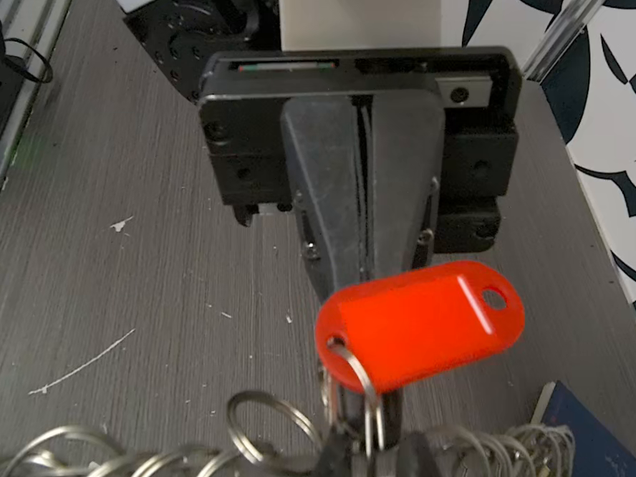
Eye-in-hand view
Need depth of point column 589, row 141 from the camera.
27.7in.
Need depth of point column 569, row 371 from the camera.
20.6in.
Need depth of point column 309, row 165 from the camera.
4.9in.
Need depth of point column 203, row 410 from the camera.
16.7in.
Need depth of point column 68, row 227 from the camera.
18.5in.
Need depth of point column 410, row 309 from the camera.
3.9in.
